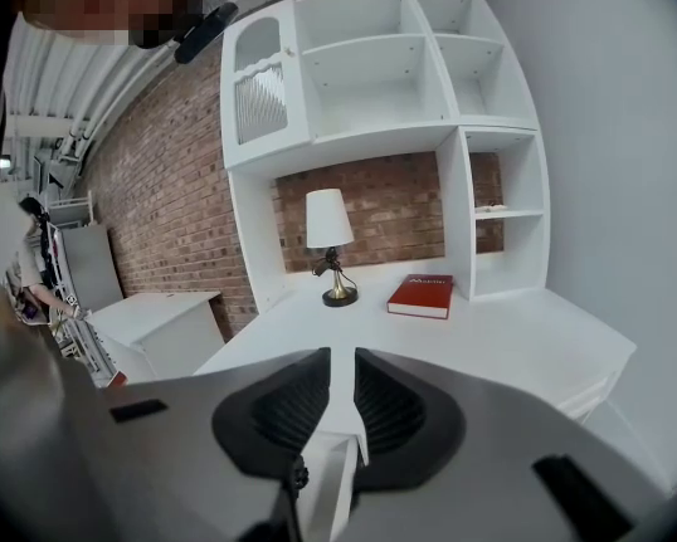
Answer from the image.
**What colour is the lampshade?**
The lampshade is white.

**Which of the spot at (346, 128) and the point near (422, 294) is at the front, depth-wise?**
The point near (422, 294) is closest.

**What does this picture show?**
A gripper is in front of a white desk with shelves above it, a table lamp and a hardcover book, against a brick wall.

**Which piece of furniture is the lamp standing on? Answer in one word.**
Desk

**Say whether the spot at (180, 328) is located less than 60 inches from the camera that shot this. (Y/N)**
Y.

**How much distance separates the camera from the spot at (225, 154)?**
It's about 19.0 inches away.

